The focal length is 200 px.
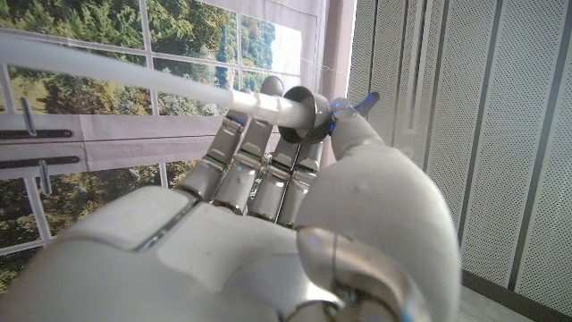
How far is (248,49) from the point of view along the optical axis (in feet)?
1.699

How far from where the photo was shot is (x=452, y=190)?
1.032m

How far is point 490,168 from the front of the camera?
36.08 inches

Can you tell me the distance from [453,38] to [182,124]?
1.271 metres

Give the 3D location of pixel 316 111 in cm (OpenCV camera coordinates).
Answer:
(1.7, -3.2, 12.1)

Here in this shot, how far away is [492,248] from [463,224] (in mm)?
129

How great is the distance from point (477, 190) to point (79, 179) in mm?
1423

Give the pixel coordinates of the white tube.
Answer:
(135, 76)

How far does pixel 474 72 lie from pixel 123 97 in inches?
52.37

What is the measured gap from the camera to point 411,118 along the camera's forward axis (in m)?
1.155

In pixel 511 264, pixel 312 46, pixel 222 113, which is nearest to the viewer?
pixel 222 113

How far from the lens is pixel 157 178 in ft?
1.501

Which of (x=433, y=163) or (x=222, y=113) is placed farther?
(x=433, y=163)

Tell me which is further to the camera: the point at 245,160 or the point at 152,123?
the point at 152,123

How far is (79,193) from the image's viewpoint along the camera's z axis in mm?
386

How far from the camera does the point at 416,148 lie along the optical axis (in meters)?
1.146

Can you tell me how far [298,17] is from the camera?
579mm

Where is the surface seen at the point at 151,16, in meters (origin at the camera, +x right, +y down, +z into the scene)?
(-0.276, -0.280, 0.400)
